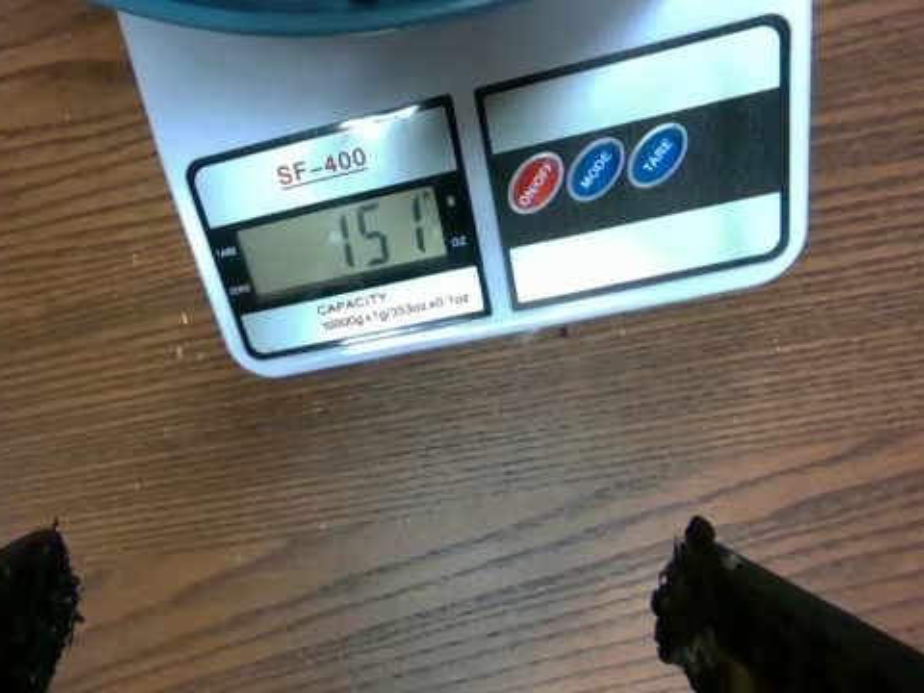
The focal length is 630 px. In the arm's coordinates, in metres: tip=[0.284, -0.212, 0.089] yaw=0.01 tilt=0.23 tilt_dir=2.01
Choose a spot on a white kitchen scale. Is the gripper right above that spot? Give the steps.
White kitchen scale: at (518, 166)
Going straight down, the gripper lands at: (410, 381)
Error right in the image ≈ 0.027 m
Error up in the image ≈ 0.062 m
Image right, in the arm's axes = (cos(yaw), sin(yaw)) = (cos(0.01), sin(0.01)) = (1.000, 0.010)
Image up, in the arm's axes = (-sin(yaw), cos(yaw)) = (-0.010, 1.000)
Move = error right * image right + error up * image up = 0.027 * (1.000, 0.010) + 0.062 * (-0.010, 1.000) = (0.026, 0.062) m
New position = tip + move = (0.284, -0.212) + (0.026, 0.062) = (0.310, -0.150) m
Distance to move = sqrt(0.026^2 + 0.062^2) = 0.067 m
Lined up (within 0.02 m)? 0.067 >= 0.02, so no
